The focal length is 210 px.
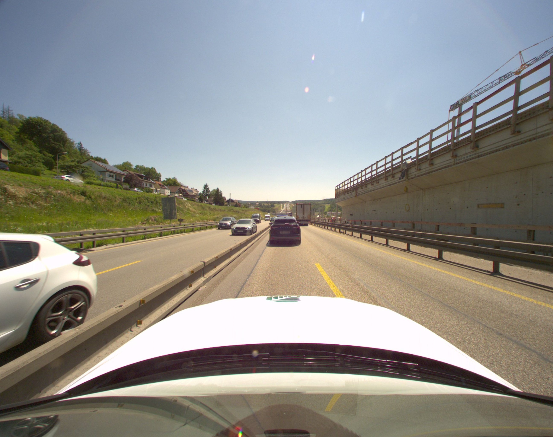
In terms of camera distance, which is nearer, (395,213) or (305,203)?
(395,213)

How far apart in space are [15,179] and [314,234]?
37096 millimetres

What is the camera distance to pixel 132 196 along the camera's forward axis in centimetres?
4626

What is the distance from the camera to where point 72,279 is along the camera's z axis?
2766mm

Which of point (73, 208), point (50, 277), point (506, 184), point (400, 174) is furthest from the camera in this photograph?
point (73, 208)

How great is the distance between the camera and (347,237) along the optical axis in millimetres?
15617

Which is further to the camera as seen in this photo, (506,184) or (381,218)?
(381,218)

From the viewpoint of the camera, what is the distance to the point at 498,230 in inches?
366

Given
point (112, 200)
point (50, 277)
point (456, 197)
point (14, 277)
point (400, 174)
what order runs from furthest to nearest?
point (112, 200)
point (400, 174)
point (456, 197)
point (50, 277)
point (14, 277)

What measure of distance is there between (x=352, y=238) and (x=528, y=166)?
8779mm

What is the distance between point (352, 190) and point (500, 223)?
17288 millimetres

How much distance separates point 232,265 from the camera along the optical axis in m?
6.71

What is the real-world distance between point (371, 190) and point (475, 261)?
1429cm

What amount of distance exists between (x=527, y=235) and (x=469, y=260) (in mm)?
3412

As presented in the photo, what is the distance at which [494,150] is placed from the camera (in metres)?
8.39

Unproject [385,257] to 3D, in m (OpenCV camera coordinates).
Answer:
(4.02, 1.51, 7.94)

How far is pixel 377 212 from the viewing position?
2146cm

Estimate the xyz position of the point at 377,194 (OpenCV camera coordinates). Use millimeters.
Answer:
(9452, -2186, 20089)

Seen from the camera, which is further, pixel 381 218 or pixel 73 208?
pixel 73 208

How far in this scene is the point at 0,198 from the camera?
20.5 metres

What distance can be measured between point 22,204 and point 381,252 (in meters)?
34.6

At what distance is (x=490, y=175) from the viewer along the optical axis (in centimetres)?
966

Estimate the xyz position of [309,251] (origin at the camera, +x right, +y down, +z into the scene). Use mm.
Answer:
(1319, 1531, 9251)
